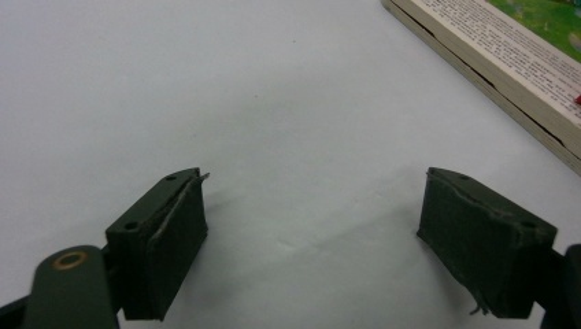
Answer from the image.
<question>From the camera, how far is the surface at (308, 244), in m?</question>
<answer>The depth is 0.098 m.</answer>
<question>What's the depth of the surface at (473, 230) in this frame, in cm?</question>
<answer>The camera is 6.6 cm from the surface at (473, 230).</answer>
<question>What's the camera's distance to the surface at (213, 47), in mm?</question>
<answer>It's 137 mm away.</answer>
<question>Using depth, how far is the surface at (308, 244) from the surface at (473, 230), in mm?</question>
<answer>About 49 mm.</answer>
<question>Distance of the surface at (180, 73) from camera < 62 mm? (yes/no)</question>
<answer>no</answer>
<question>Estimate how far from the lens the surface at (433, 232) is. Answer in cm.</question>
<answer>That's 8.2 cm.</answer>
